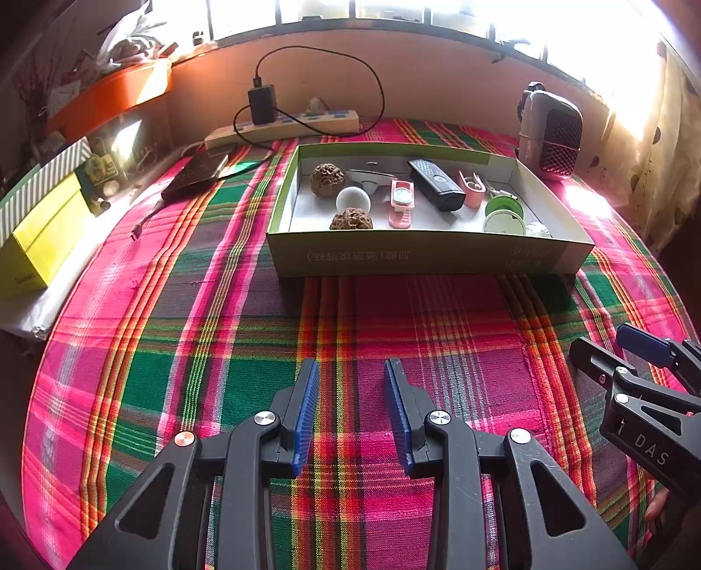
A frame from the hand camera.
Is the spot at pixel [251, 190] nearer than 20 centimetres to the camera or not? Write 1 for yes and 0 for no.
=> 0
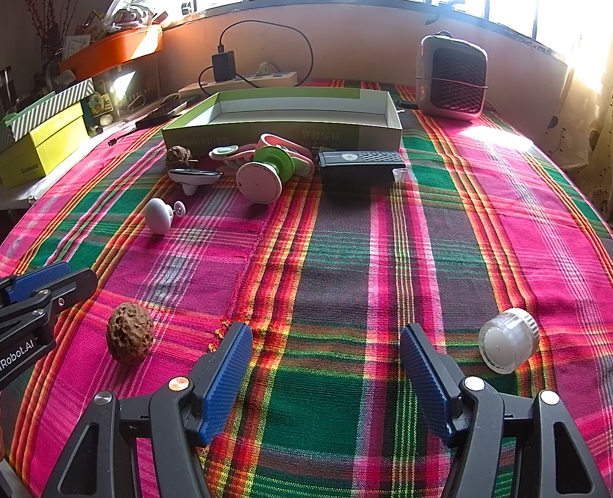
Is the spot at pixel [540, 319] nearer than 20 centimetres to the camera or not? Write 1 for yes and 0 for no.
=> 1
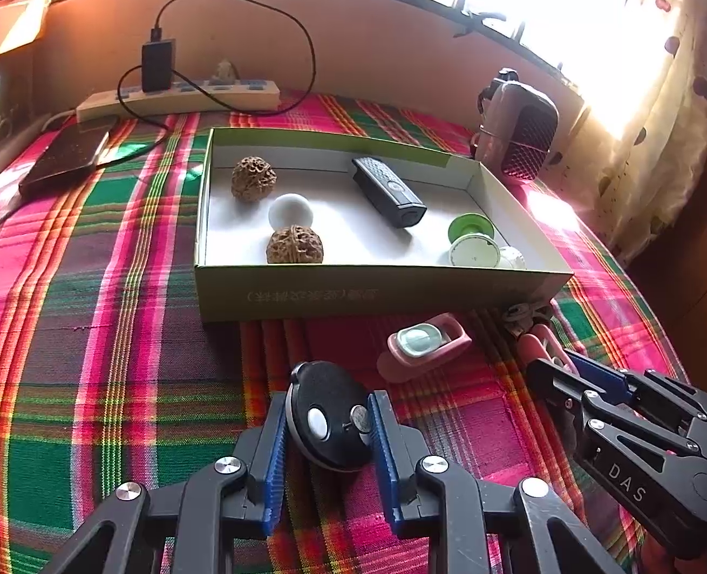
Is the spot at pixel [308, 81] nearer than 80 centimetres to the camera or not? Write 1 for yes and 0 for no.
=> 1
